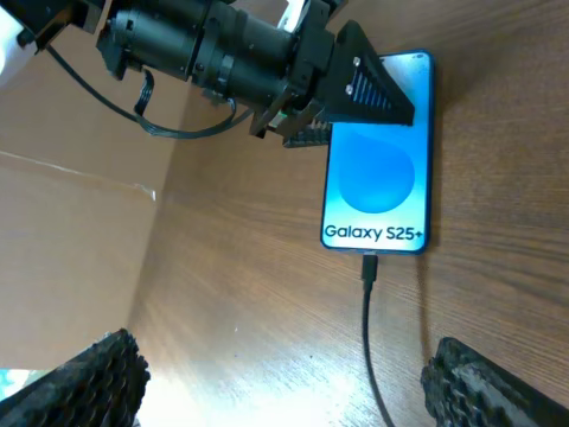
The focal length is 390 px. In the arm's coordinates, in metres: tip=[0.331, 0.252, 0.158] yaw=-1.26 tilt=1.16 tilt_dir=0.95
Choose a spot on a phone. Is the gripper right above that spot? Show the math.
Phone: at (377, 197)
Spot straight below the gripper: (567, 365)
Offset right in the picture ≈ -0.093 m
Offset up in the picture ≈ 0.119 m
Picture right, in the arm's axes = (cos(yaw), sin(yaw)) = (cos(-1.26), sin(-1.26)) = (0.306, -0.952)
Picture up, in the arm's axes = (-sin(yaw), cos(yaw)) = (0.952, 0.306)
Move = offset right · picture right + offset up · picture up = -0.093 · (0.306, -0.952) + 0.119 · (0.952, 0.306) = (0.085, 0.125) m
Target = tip + move = (0.331, 0.252) + (0.085, 0.125) = (0.416, 0.377) m
Length of the move = √(0.085² + 0.125²) = 0.151 m
Lined up (within 0.02 m)? 0.151 ≥ 0.02, so no
